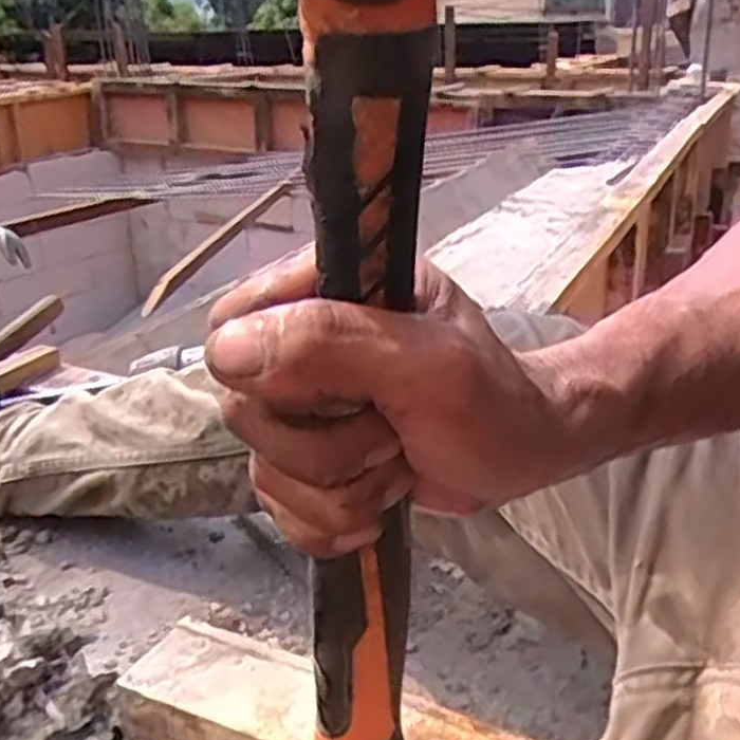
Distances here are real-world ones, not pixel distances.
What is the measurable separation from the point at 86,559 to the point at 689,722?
0.45m

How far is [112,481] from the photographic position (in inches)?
24.68

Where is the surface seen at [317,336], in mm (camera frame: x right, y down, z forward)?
(-13, -9, 214)

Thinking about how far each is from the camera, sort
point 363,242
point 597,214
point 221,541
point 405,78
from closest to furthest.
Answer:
point 405,78 → point 363,242 → point 221,541 → point 597,214

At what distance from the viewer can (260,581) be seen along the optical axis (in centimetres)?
63.6

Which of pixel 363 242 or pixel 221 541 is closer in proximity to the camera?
pixel 363 242

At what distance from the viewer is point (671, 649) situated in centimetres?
39.8

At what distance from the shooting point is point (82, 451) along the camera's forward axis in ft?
2.09

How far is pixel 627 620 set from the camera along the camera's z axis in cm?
41.1

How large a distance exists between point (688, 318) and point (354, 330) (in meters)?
0.16

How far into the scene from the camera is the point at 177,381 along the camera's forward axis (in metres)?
0.62

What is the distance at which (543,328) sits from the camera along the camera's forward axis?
51.1 cm

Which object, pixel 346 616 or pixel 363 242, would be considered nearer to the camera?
pixel 363 242

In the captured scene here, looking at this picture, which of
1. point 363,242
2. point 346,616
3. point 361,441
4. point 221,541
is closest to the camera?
point 363,242

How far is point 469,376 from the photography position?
8.79 inches

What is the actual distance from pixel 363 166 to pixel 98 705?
464 millimetres

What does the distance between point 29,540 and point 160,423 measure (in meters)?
0.17

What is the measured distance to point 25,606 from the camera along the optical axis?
61.4 centimetres

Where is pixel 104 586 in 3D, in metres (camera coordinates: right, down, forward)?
(-0.195, 0.157, 0.632)

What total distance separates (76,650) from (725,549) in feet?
1.36

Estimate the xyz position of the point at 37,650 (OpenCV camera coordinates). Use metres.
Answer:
(-0.222, 0.186, 0.581)

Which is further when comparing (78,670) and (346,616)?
(78,670)
